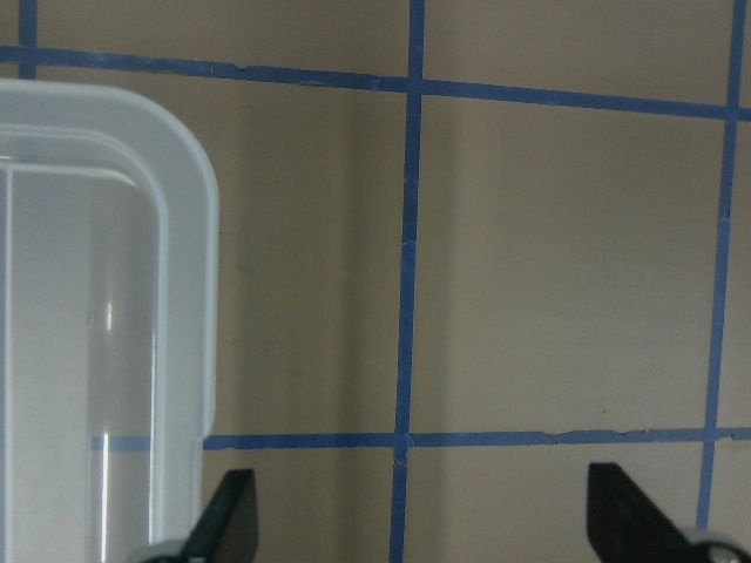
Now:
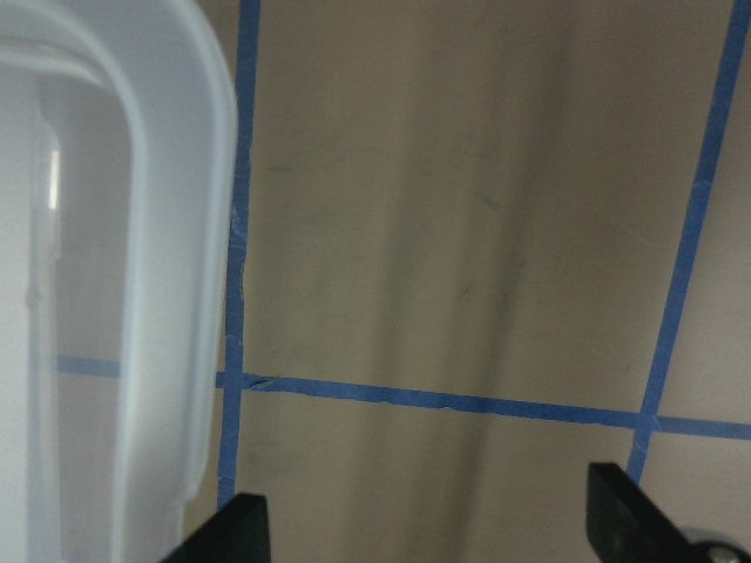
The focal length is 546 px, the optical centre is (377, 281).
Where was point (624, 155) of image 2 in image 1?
[344, 225]
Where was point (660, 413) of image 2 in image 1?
[411, 431]
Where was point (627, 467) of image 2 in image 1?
[392, 482]
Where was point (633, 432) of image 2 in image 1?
[392, 450]
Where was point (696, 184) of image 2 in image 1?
[404, 243]
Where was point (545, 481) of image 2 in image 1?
[325, 504]
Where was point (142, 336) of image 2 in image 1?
out of view
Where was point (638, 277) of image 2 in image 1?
[373, 319]
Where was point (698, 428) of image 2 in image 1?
[445, 440]
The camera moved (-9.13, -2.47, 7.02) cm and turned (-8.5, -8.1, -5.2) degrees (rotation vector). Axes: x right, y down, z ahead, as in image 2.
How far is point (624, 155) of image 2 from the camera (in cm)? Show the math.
In image 1: (344, 225)
Lens distortion: small
With the camera's turn undone = (344, 225) rotated by (8.5, 8.1, 5.2) degrees = (431, 142)
Parallax in x = 431 - 624 = -193 px
Pixels from centre = 431 - 377 = 54 px
Depth = (focal length × move right - pixels from centre × move ahead) / parallax = (546 × (-9.13) - 54 × 7.02) / (-193) = (-4984.98 - 379.08) / (-193) = -5364.06 / (-193) = 27.8 cm
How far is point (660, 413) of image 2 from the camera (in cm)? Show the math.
In image 1: (411, 431)
Lens distortion: small
With the camera's turn undone = (411, 431) rotated by (8.5, 8.1, 5.2) degrees = (477, 354)
Parallax in x = 477 - 660 = -183 px
Pixels from centre = 477 - 377 = 100 px
Depth = (focal length × move right - pixels from centre × move ahead) / parallax = (546 × (-9.13) - 100 × 7.02) / (-183) = (-4984.98 - 702) / (-183) = -5686.98 / (-183) = 31.1 cm
